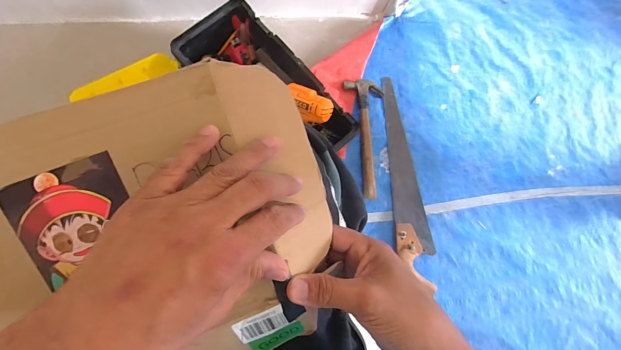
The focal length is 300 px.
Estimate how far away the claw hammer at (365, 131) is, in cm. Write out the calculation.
Opposite edges: (353, 81), (375, 198)
Actual span across the view ≈ 31.2 cm
Apparent span = √((375 - 353)² + (198 - 81)²) = 119 px
Depth = focal length · actual span / apparent span = 300 · 31.2 / 119 = 78.7 cm
